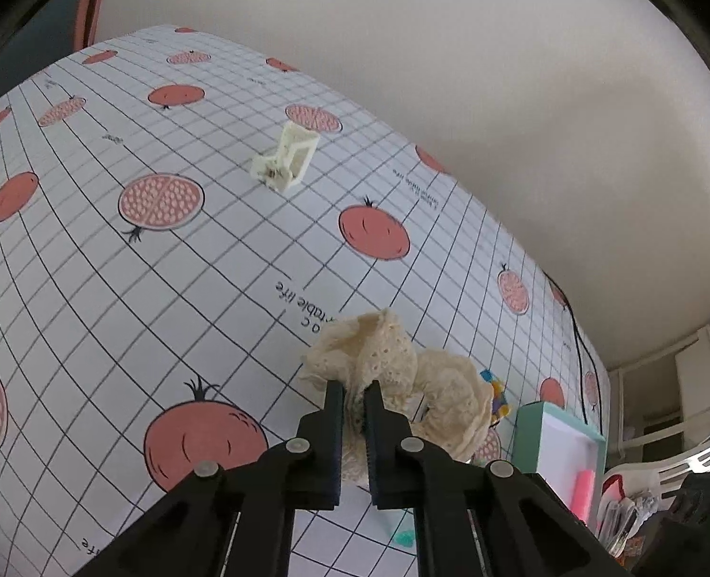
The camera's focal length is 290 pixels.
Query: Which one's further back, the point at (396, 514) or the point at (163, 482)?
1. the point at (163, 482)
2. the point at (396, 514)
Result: 2.
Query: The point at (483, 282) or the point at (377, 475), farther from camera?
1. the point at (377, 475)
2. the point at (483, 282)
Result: 2.
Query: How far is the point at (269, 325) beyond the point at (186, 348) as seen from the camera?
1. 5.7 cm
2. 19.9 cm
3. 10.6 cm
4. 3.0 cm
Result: 4.
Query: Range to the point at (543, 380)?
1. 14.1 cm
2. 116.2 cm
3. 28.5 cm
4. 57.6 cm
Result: 3.
